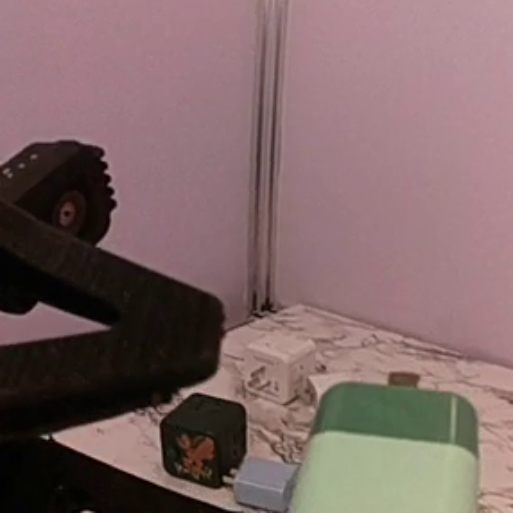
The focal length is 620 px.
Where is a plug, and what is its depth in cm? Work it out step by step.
Pixel: (278, 366)
Opposite edges: (242, 358), (308, 375)
Apparent size = √((308 - 242)² + (375 - 358)²) = 68 px
True size ≈ 7.2 cm
Depth = focal length · true size / apparent size = 620 · 7.2 / 68 = 65.6 cm
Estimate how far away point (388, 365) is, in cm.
75.1
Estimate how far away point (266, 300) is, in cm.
98.4
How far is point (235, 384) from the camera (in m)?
0.676
